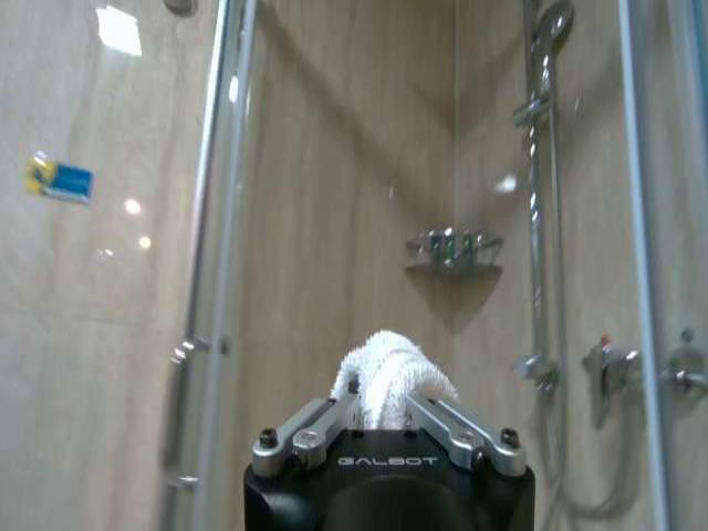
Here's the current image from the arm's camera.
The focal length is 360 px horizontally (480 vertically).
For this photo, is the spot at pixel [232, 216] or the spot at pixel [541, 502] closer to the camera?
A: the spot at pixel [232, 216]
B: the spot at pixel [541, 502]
A
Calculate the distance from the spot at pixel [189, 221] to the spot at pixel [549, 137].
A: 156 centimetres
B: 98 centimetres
B
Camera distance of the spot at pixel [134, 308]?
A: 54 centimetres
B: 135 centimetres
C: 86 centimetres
C
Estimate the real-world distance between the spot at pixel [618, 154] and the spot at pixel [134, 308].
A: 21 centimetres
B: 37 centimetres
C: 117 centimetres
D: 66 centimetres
C
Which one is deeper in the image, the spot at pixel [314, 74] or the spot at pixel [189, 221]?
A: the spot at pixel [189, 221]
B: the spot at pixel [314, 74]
B
